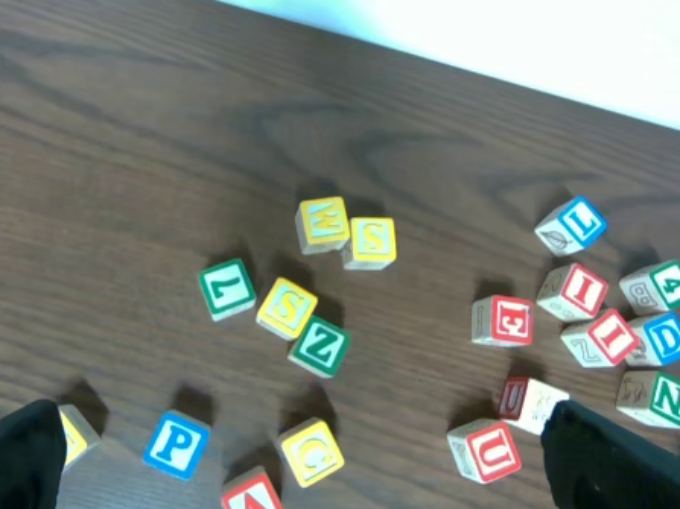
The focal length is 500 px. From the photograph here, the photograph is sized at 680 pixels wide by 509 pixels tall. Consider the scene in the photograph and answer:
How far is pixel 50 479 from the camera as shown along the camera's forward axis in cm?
8.8

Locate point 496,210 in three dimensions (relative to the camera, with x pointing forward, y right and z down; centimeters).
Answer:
(39.9, 12.2, -3.5)

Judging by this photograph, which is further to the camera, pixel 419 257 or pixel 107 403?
pixel 419 257

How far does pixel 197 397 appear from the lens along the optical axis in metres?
0.32

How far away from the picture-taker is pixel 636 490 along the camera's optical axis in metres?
0.07

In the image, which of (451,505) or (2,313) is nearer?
(2,313)

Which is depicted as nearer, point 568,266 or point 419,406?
point 419,406

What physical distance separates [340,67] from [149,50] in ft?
0.49

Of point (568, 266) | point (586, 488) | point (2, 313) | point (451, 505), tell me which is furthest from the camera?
point (568, 266)

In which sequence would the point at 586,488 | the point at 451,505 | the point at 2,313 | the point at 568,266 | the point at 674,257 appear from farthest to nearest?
the point at 674,257 → the point at 568,266 → the point at 451,505 → the point at 2,313 → the point at 586,488

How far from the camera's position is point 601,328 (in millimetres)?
357

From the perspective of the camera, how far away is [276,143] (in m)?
0.37

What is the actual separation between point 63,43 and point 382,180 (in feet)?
0.87

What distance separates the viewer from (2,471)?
0.07m

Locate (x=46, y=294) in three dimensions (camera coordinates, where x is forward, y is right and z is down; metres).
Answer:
(0.313, -0.195, 0.026)

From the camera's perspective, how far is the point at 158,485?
0.30 m

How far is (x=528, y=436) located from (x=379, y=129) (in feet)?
0.83

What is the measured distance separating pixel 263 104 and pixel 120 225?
14.3cm

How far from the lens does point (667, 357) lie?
0.36 m

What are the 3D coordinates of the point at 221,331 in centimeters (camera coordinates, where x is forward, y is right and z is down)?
(33.1, -8.1, 5.3)

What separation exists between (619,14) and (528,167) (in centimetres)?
12.0

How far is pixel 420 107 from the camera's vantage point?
409 millimetres

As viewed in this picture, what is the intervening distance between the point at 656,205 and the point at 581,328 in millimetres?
148
